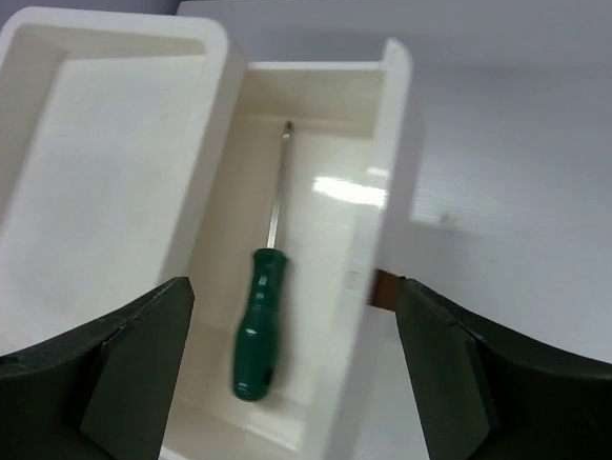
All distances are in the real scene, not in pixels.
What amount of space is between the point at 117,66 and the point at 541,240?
0.38m

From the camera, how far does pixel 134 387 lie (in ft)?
0.32

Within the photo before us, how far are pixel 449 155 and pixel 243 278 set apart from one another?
0.850ft

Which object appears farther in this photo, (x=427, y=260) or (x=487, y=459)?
(x=427, y=260)

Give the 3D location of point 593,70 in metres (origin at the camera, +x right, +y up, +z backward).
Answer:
(0.269, 0.149, -0.393)

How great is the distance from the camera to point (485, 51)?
438mm

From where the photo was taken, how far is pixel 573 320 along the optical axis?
1.163 ft

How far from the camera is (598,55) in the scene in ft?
1.29

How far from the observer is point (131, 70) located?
0.923 ft

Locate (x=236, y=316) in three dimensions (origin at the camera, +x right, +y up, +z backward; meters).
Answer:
(-0.049, -0.060, -0.288)

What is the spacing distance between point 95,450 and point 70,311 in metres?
0.20

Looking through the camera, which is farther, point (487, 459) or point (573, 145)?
point (573, 145)

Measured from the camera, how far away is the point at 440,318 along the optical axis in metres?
0.10

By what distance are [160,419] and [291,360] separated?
153mm

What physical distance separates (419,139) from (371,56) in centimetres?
27.6

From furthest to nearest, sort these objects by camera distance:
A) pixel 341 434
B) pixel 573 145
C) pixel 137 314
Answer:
pixel 573 145
pixel 341 434
pixel 137 314

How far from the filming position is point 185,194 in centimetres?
23.5

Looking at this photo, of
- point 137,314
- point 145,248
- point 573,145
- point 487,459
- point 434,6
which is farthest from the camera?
point 434,6

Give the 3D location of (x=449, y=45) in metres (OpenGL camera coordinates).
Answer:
(0.157, 0.201, -0.455)

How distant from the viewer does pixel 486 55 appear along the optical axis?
43.7 centimetres

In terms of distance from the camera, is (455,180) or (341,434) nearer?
(341,434)

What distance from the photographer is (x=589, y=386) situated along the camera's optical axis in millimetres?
51

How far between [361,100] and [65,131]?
0.706ft
